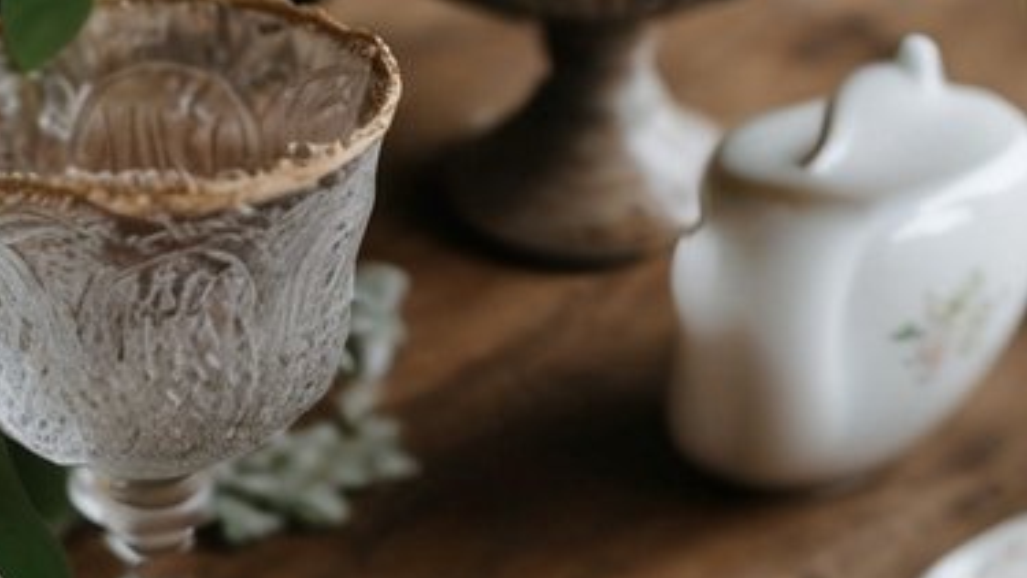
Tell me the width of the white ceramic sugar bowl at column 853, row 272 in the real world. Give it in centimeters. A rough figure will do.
about 8 cm

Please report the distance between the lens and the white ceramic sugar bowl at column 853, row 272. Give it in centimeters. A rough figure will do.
about 112 cm

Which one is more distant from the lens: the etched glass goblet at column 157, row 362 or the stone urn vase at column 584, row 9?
the stone urn vase

